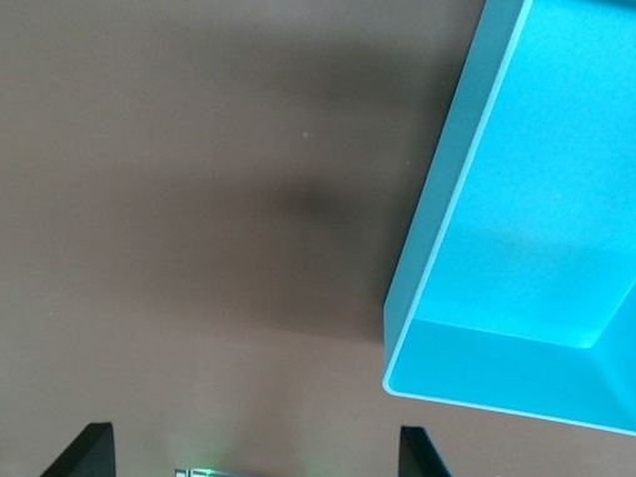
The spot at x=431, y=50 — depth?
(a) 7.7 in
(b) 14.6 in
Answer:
b
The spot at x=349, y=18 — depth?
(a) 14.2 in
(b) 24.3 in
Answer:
a
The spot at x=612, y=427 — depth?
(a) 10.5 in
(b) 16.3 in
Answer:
b
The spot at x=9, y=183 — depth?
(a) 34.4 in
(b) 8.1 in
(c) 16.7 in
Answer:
c
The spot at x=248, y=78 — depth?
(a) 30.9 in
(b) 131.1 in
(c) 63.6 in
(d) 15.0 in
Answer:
d
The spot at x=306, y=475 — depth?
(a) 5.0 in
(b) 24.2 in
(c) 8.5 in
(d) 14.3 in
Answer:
b
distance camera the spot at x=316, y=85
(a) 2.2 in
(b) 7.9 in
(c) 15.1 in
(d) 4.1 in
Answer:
c
